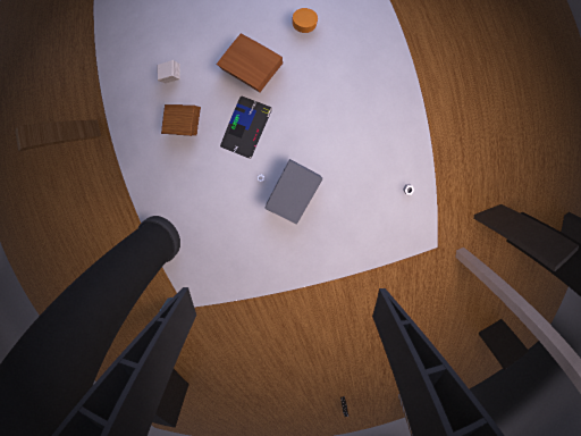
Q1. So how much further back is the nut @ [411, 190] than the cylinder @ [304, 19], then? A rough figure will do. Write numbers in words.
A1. eleven centimetres

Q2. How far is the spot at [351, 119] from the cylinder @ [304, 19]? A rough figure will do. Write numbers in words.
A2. seventeen centimetres

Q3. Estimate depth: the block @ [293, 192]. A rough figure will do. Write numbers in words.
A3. thirty-three centimetres

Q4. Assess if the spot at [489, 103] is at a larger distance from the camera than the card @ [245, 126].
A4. yep

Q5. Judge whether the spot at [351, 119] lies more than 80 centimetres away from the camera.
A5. nope

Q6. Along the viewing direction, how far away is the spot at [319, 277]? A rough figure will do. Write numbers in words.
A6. forty-two centimetres

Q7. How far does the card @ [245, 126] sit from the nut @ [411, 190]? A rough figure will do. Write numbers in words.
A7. twenty-nine centimetres

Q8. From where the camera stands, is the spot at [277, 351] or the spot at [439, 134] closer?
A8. the spot at [439, 134]

